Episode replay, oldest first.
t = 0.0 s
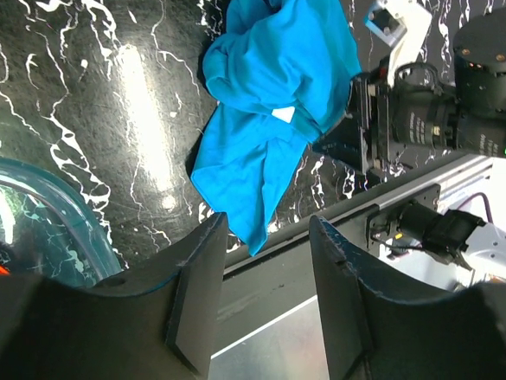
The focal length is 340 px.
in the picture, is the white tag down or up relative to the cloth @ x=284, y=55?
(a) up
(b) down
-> b
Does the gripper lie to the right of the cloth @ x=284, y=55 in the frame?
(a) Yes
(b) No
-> b
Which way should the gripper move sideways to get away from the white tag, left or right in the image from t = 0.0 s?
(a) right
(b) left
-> b
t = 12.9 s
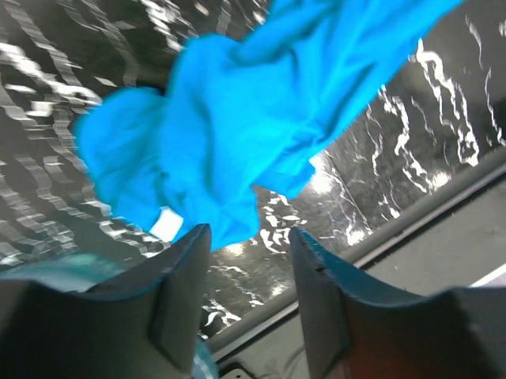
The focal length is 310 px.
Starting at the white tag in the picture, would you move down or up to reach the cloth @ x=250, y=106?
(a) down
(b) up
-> b
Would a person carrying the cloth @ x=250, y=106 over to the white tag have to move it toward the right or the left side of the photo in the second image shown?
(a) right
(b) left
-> b
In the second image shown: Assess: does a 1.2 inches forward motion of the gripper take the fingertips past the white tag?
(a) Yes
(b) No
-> b
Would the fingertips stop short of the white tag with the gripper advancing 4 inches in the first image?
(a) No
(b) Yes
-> b
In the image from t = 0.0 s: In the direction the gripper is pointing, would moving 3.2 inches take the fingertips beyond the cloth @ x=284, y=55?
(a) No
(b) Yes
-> a
